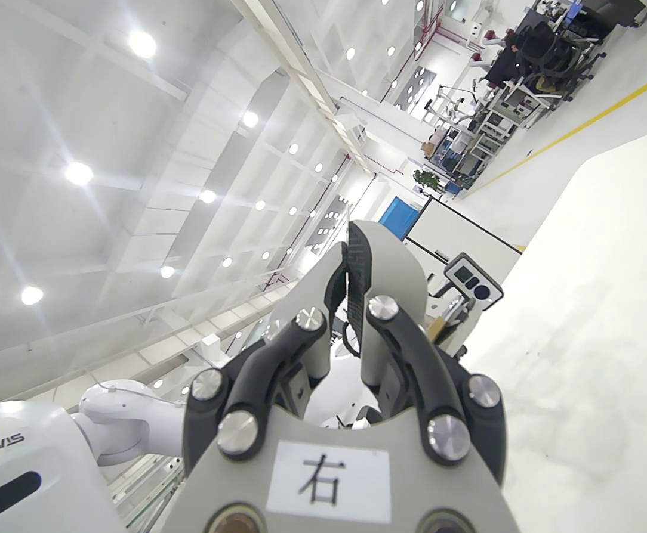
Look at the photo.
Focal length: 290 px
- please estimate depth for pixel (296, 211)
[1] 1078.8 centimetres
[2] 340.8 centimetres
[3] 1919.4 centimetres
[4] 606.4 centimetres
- 4
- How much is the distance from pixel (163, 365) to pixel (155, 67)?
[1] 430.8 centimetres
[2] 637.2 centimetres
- 1
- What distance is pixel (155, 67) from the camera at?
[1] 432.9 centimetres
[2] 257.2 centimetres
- 2
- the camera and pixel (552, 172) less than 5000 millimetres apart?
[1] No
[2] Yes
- 2
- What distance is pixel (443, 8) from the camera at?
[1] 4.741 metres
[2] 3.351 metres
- 1
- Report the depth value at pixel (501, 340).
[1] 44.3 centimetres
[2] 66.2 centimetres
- 1
